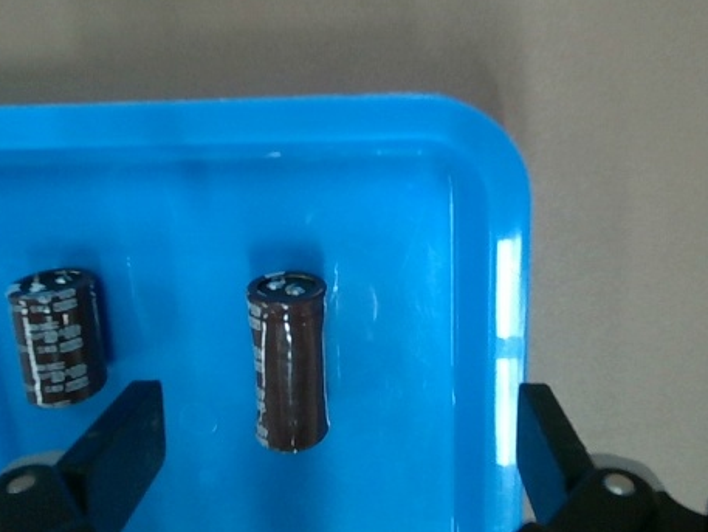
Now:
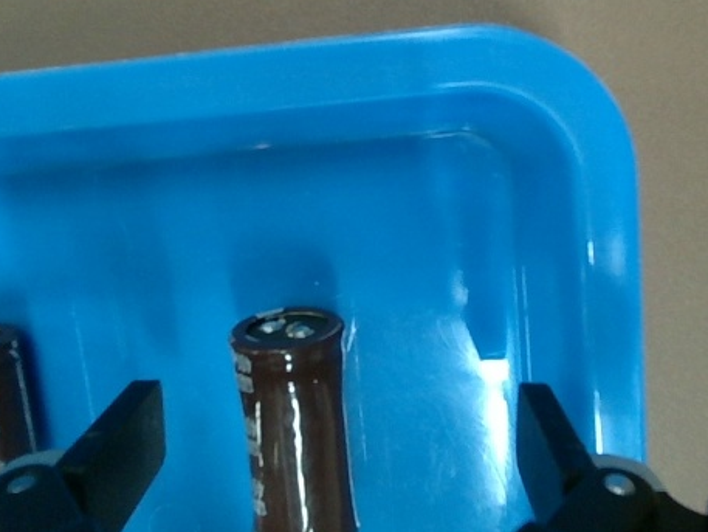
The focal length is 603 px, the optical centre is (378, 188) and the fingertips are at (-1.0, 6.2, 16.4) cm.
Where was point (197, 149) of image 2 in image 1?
[228, 159]
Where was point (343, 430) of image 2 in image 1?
[321, 360]
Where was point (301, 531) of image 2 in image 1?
[289, 424]
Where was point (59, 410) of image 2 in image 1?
[119, 333]
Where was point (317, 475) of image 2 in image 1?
[301, 389]
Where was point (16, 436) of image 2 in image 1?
[92, 349]
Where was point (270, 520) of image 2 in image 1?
[268, 415]
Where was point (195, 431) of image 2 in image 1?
[217, 354]
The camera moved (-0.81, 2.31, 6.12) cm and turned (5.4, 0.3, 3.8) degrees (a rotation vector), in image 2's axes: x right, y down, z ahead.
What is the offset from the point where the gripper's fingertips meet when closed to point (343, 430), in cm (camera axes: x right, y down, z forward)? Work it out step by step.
Same point in image 1: (321, 360)
Lens distortion: small, but the parallax is too slight for a reliable depth
Depth by eye: about 15.1 cm
Right of the camera = (x - centre x) * depth / focal length = (343 - 378) * 15.1 / 603 = -0.9 cm
Down from the camera = (y - centre y) * depth / focal length = (430 - 188) * 15.1 / 603 = 6.1 cm
Offset = (right, down, depth) - fingertips = (-0.9, 6.1, 15.1) - (-1.0, 6.2, 16.4) = (0.1, -0.1, -1.3) cm
Would closing now pinch that exact spot? yes
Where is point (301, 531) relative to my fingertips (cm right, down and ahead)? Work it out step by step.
Same point in image 1: (289, 424)
Lens distortion: small
Corrected for the turn = (289, 424) rotated by (-5.4, -0.3, -3.8) degrees = (300, 498)
Shift in y = 498 - 531 = -33 px
Pixels from centre = 498 - 188 = 310 px
Depth = (focal length * move down - pixels from centre * move ahead) / shift = (603 * 2.31 - 310 * 6.12) / (-33) = (1392.93 - 1897.2) / (-33) = -504.27 / (-33) = 15.3 cm
Right of the camera = (x - centre x) * depth / focal length = (301 - 378) * 15.3 / 603 = -2.0 cm
Down from the camera = (y - centre y) * depth / focal length = (531 - 188) * 15.3 / 603 = 8.7 cm
Offset = (right, down, depth) - fingertips = (-2.0, 8.7, 15.3) - (-1.0, 6.2, 16.4) = (-1.0, 2.5, -1.1) cm
Would closing now pinch that exact spot? no
